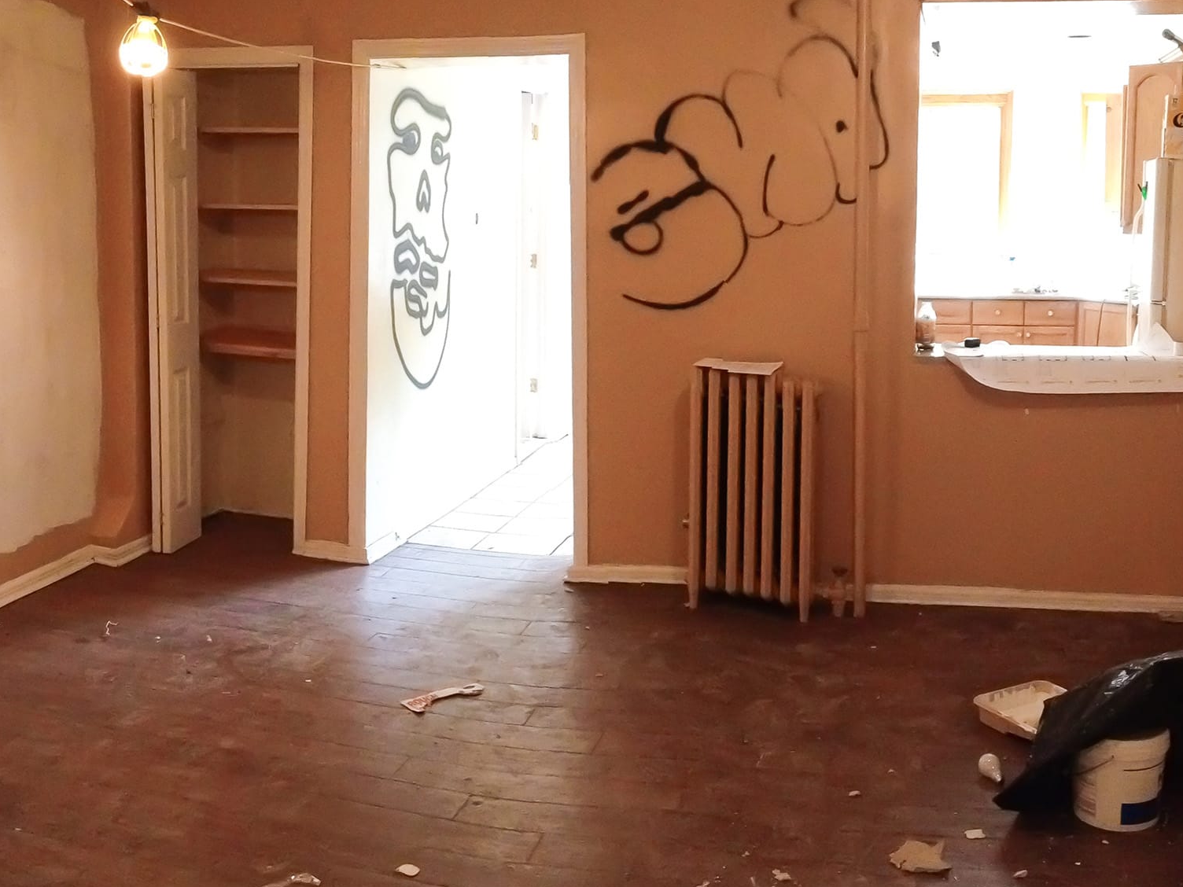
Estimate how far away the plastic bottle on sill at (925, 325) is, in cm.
426.2
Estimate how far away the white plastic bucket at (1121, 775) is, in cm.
266.2
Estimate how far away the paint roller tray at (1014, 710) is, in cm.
323.2
